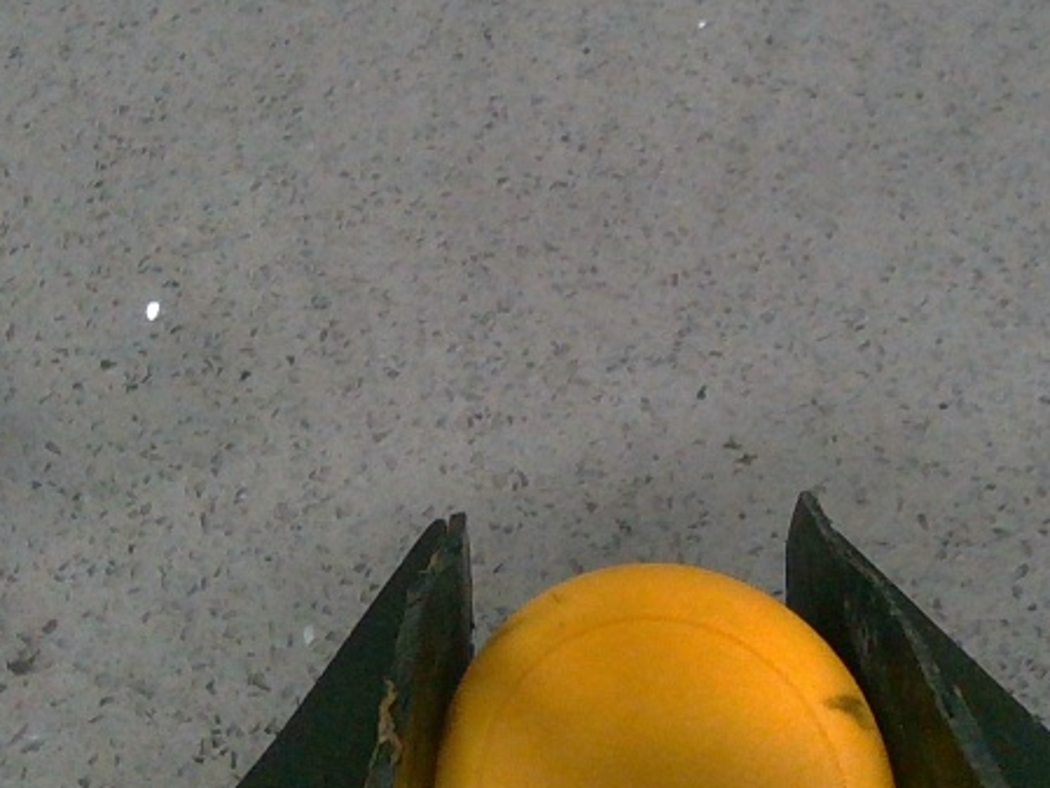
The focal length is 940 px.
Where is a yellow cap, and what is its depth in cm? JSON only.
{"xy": [655, 733], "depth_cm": 7.6}
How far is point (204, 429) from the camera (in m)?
0.201
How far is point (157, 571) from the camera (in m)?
0.182
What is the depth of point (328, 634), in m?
0.177
